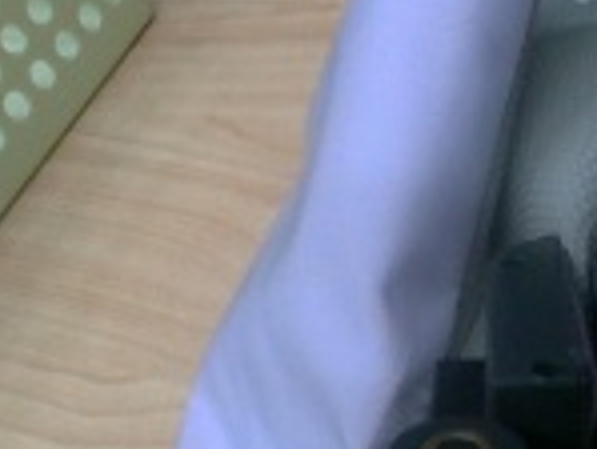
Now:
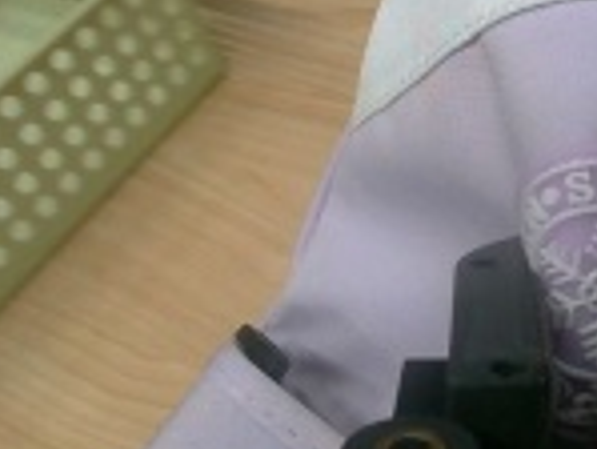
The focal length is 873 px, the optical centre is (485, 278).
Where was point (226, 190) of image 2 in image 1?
[183, 146]
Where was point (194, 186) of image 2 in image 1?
[138, 152]
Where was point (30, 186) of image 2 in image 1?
out of view
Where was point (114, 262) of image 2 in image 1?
[43, 268]
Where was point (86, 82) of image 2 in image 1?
out of view
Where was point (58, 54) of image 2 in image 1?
out of view
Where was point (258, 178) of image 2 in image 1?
[223, 122]
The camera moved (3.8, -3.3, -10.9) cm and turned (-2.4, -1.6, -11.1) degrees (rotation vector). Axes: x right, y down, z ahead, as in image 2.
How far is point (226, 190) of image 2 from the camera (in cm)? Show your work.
Same point in image 1: (183, 146)
Lens distortion: small
With the camera's turn undone = (183, 146) rotated by (2.4, 1.6, 11.1) degrees = (242, 56)
Disparity in y = 56 - 190 = -134 px
Pixels from centre = 56 - 278 = -222 px
Depth = (focal length · move down - pixels from centre · move ahead) / disparity = (873 · (-3.3) - (-222) · (-10.9)) / (-134) = (-2880.9 - 2419.8) / (-134) = -5300.7 / (-134) = 39.6 cm
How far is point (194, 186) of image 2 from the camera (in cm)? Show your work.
Same point in image 1: (138, 152)
Lens distortion: small
With the camera's turn undone = (138, 152) rotated by (2.4, 1.6, 11.1) degrees = (197, 54)
Disparity in y = 54 - 186 = -132 px
Pixels from centre = 54 - 278 = -224 px
Depth = (focal length · move down - pixels from centre · move ahead) / disparity = (873 · (-3.3) - (-224) · (-10.9)) / (-132) = (-2880.9 - 2441.6) / (-132) = -5322.5 / (-132) = 40.3 cm
